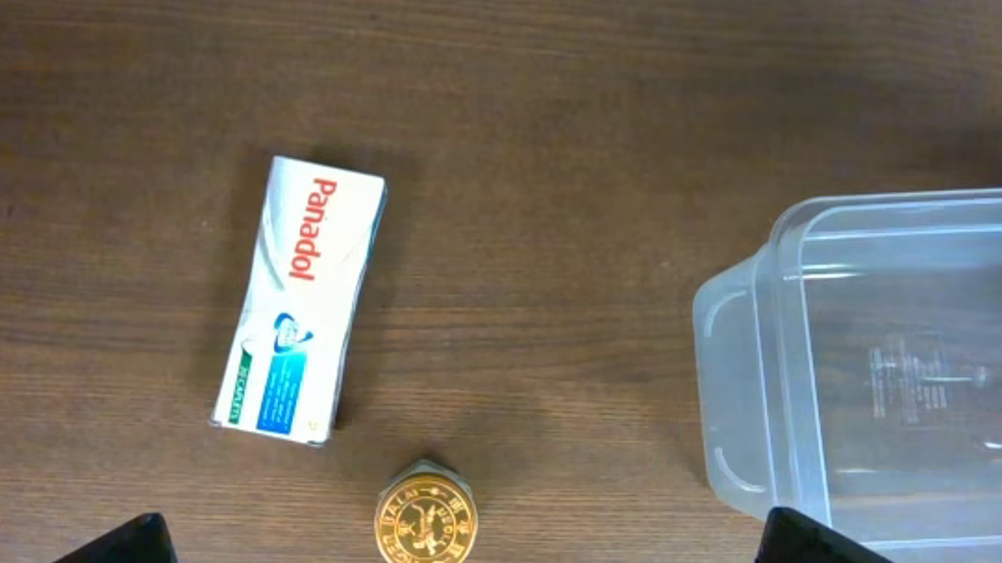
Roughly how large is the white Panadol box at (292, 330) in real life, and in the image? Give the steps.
Actual span: about 11.9 cm
Edges: (269, 433), (331, 168)
Span in the image = sqrt((331 - 269)^2 + (433 - 168)^2) = 272 px
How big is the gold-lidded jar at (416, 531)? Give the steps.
Actual span: about 4.1 cm
Edges: (387, 561), (464, 484)
Span in the image = sqrt((464 - 387)^2 + (561 - 484)^2) = 109 px
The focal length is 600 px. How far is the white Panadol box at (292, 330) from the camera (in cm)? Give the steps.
Distance from the camera = focal length * actual span / span in the image = 600 * 11.9 / 272 = 26.2 cm
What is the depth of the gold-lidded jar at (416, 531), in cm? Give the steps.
Distance from the camera = focal length * actual span / span in the image = 600 * 4.1 / 109 = 22.6 cm
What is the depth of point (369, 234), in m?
0.268
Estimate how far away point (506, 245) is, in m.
0.300
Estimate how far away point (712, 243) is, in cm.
30.8
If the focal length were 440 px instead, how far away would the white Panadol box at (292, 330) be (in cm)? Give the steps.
Distance from the camera = focal length * actual span / span in the image = 440 * 11.9 / 272 = 19.2 cm
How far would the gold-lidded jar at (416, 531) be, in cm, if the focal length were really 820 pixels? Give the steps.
Distance from the camera = focal length * actual span / span in the image = 820 * 4.1 / 109 = 30.8 cm
